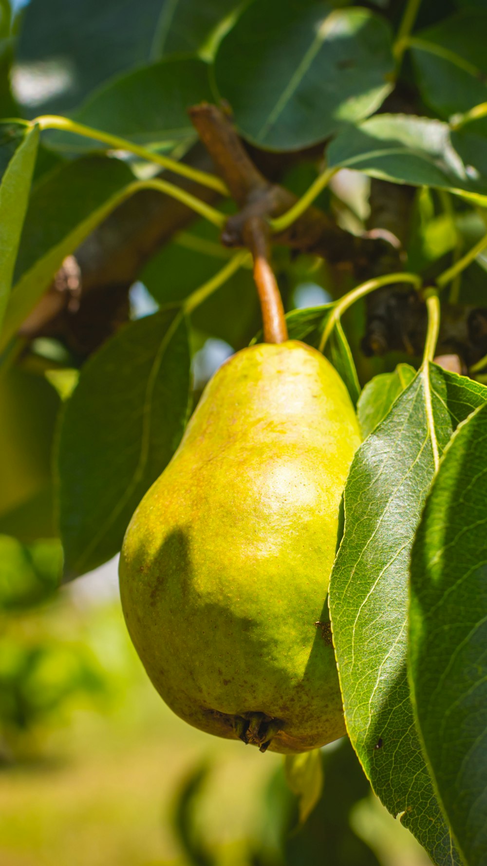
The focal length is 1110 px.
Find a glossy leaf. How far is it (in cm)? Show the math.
Position in the image: (384, 593)
Opposite edges: (420, 371), (433, 860)
Apparent size = √((433 − 420)² + (860 − 371)²) = 489 px
True size ≈ 9.7 cm
Distance = focal length × true size ÷ apparent size = 1110 × 9.7 ÷ 489 = 22.0 cm
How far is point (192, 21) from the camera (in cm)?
39.6
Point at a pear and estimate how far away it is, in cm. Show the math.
Position in the image: (248, 552)
Opposite edges: (227, 735), (269, 344)
Apparent size = √((269 − 227)² + (735 − 344)²) = 393 px
True size ≈ 8.0 cm
Distance = focal length × true size ÷ apparent size = 1110 × 8.0 ÷ 393 = 22.6 cm
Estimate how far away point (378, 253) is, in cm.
31.7
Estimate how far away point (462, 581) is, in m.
0.203
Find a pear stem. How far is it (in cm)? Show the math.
Position in the image: (265, 280)
Opposite edges: (253, 216), (277, 342)
Apparent size = √((277 − 253)² + (342 − 216)²) = 128 px
True size ≈ 3.2 cm
Distance = focal length × true size ÷ apparent size = 1110 × 3.2 ÷ 128 = 27.8 cm
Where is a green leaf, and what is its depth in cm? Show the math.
Position in the image: (121, 433)
Opposite edges: (68, 576), (164, 311)
Apparent size = √((164 − 68)² + (576 − 311)²) = 282 px
True size ≈ 7.9 cm
Distance = focal length × true size ÷ apparent size = 1110 × 7.9 ÷ 282 = 31.1 cm
